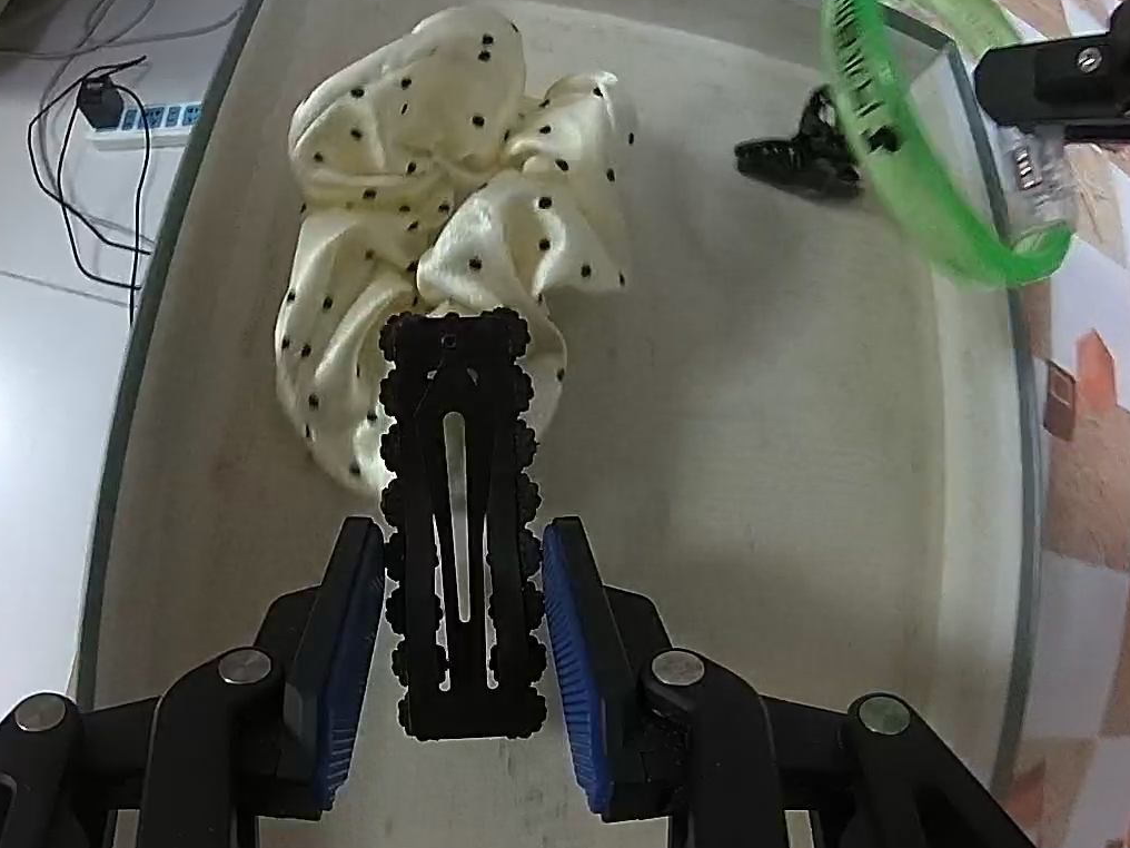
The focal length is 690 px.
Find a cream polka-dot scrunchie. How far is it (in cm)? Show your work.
Location: (458, 190)
Edge pixels: (298, 242), (626, 265)
Span in pixels = √((626 - 298)² + (265 - 242)²) = 329 px
Real span ≈ 6.9 cm
Distance = focal length · real span / span in pixels = 690 · 6.9 / 329 = 14.5 cm
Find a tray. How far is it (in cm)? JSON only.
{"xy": [786, 436], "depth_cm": 15.7}
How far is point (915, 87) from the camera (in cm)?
18.5
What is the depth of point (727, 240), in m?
0.171
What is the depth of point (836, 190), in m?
0.176
